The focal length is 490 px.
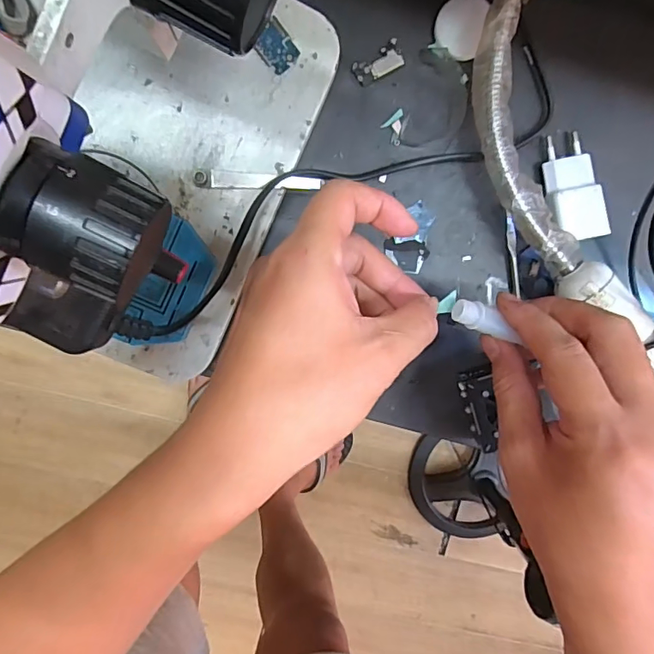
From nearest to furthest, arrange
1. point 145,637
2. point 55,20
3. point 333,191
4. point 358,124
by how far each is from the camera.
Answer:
1. point 55,20
2. point 333,191
3. point 358,124
4. point 145,637

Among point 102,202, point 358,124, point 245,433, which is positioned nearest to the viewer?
point 102,202

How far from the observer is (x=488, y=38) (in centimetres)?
30.4

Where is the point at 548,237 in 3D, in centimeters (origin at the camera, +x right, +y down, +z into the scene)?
(14.2, -5.7, 31.1)

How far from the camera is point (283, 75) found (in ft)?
0.996

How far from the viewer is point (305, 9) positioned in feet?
0.981

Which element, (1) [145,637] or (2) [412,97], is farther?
(1) [145,637]

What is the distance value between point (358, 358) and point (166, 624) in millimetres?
497

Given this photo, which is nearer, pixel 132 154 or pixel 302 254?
pixel 302 254

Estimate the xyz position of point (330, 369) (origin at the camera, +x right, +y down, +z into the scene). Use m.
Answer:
(0.001, 0.018, 0.201)

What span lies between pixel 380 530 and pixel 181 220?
3.579ft

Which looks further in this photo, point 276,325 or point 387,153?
point 387,153

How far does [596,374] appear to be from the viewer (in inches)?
8.88

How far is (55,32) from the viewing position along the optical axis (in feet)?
0.469

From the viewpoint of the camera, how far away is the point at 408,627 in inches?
49.15

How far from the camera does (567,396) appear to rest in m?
0.225

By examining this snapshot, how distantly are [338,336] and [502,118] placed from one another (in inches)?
8.01

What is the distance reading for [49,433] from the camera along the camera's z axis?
116.0cm

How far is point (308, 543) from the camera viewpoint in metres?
0.897

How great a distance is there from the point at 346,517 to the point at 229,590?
0.348 metres

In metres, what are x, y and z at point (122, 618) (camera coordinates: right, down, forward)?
(-0.093, 0.132, 0.220)

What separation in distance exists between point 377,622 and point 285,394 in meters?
1.296

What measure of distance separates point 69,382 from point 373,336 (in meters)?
1.133
